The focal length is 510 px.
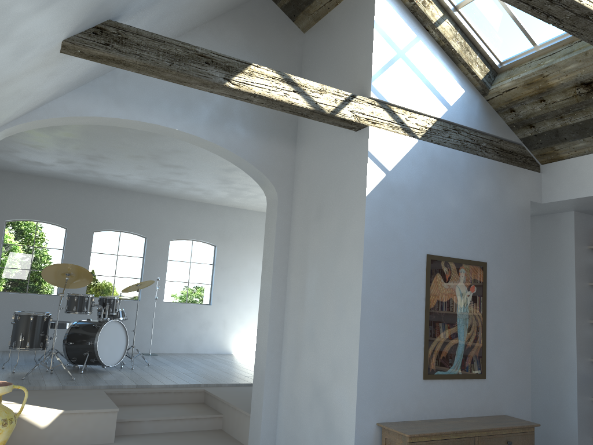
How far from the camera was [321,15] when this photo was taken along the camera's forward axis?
5.24 metres

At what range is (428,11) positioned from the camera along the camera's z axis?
4598 mm

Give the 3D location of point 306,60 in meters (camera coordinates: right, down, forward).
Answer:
(0.11, -1.72, 5.46)

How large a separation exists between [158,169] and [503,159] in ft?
16.2

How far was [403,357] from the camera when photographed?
13.8ft

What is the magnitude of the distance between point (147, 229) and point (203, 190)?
58.0 inches

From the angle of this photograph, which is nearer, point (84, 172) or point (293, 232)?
point (293, 232)

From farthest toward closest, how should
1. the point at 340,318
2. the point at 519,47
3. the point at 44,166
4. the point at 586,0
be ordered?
the point at 44,166
the point at 519,47
the point at 340,318
the point at 586,0

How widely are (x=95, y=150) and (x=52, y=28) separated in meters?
4.25

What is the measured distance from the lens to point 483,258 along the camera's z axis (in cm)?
477

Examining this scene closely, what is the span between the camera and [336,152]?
184 inches

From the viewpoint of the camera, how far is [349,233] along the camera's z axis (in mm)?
4316

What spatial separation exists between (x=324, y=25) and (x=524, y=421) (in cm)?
416

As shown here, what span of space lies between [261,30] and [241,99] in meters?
1.76

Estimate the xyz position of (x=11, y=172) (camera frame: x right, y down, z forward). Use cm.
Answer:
(-481, -84, 866)

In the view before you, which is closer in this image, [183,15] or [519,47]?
[183,15]

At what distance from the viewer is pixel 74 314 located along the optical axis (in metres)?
8.91

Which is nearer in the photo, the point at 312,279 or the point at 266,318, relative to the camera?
the point at 312,279

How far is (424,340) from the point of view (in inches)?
170

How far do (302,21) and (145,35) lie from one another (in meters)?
2.45

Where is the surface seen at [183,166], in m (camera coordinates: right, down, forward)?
(-1.65, -0.82, 7.47)

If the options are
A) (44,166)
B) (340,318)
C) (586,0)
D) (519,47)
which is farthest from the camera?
(44,166)

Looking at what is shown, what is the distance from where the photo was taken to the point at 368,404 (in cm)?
398
